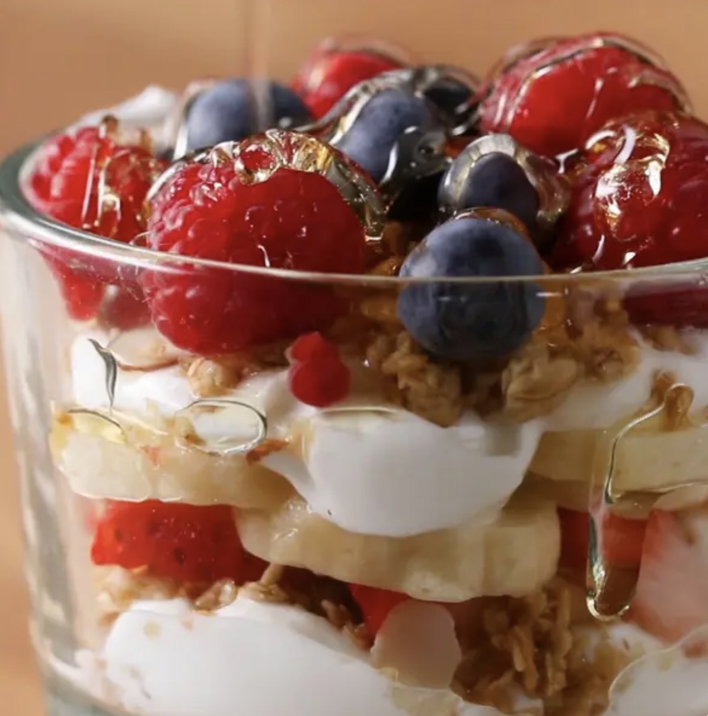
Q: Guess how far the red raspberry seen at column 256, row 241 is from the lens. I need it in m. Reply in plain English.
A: In camera coordinates, the red raspberry seen at column 256, row 241 has a depth of 0.170 m.
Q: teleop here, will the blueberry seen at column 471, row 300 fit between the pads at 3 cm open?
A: yes
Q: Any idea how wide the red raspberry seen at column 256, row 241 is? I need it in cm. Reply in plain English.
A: A grasp on the red raspberry seen at column 256, row 241 requires a jaw opening of about 2.2 cm.
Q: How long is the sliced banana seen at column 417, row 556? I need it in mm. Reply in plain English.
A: In real life, the sliced banana seen at column 417, row 556 is about 30 mm long.
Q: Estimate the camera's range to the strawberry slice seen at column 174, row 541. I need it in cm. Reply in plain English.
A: From the viewpoint of this photo, the strawberry slice seen at column 174, row 541 is 17.8 cm away.
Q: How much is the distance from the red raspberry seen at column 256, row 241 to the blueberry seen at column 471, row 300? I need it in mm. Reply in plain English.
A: distance from the red raspberry seen at column 256, row 241 to the blueberry seen at column 471, row 300 is roughly 24 mm
